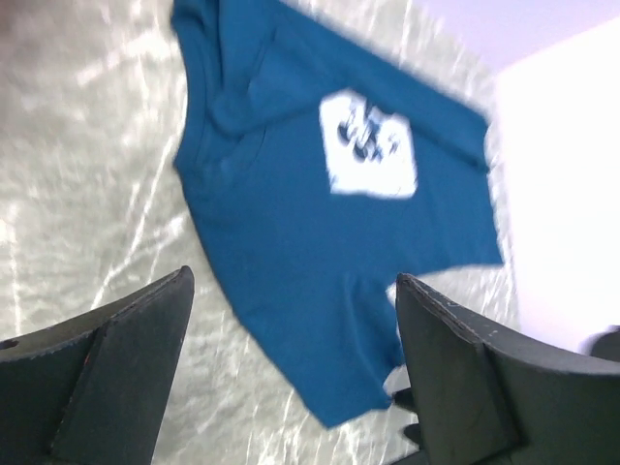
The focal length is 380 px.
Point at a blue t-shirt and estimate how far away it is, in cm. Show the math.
Pixel: (332, 173)
Edge pixels: (318, 24), (360, 414)
Apparent span = √((360 − 318)² + (414 − 24)²) = 392 px
Physical span ≈ 47.1 cm
Distance = focal length × physical span ÷ apparent span = 380 × 47.1 ÷ 392 = 45.7 cm
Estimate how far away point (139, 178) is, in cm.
30.7
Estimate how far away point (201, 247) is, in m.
0.334
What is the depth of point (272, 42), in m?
0.408
